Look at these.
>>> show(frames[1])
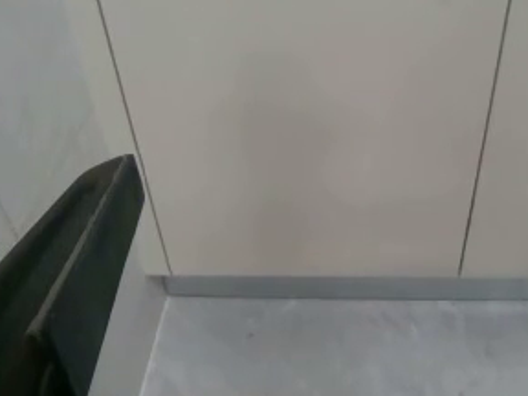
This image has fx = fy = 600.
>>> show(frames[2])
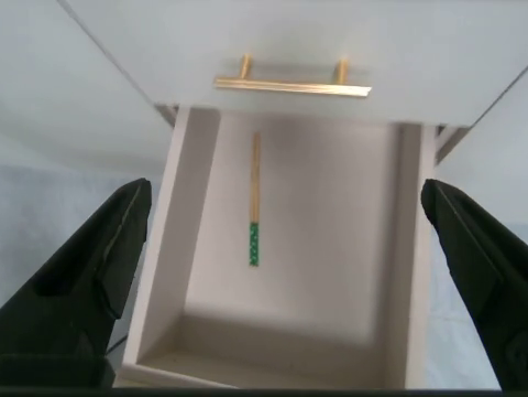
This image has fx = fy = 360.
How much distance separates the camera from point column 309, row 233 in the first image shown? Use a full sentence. The photo places point column 309, row 233 in the first image shown at a depth of 29.5 inches.
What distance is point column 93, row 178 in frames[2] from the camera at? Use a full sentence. Point column 93, row 178 in frames[2] lies at roughly 42.2 inches from the camera.
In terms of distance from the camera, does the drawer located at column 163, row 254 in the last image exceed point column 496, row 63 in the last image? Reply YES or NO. YES
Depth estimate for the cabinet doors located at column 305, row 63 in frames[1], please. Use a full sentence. The cabinet doors located at column 305, row 63 in frames[1] appears at a camera distance of 23.6 inches.
